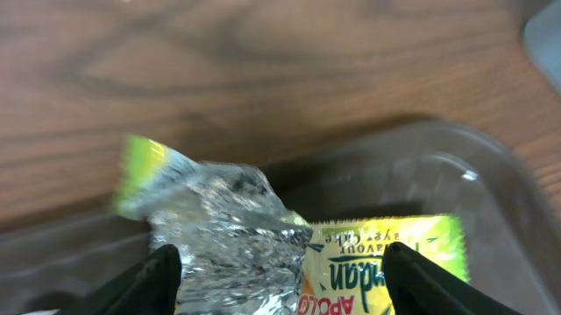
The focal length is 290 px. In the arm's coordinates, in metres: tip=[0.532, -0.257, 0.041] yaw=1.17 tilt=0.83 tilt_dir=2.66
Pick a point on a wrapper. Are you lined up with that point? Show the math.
Wrapper: pixel (209, 204)
Spot straight below the gripper: (274, 260)
Error right in the picture: about -0.029 m
Error up in the picture: about 0.022 m
Picture right, in the arm's axes = (cos(yaw), sin(yaw)) = (cos(1.17), sin(1.17)) = (0.390, 0.921)
Picture up, in the arm's axes = (-sin(yaw), cos(yaw)) = (-0.921, 0.390)
Move = error right * picture right + error up * picture up = -0.029 * (0.390, 0.921) + 0.022 * (-0.921, 0.390) = (-0.032, -0.018) m
New position = tip + move = (0.532, -0.257) + (-0.032, -0.018) = (0.500, -0.275) m
Length of the move = sqrt((-0.032)^2 + (-0.018)^2) = 0.037 m
Lined up (within 0.02 m)? 0.037 >= 0.02, so no
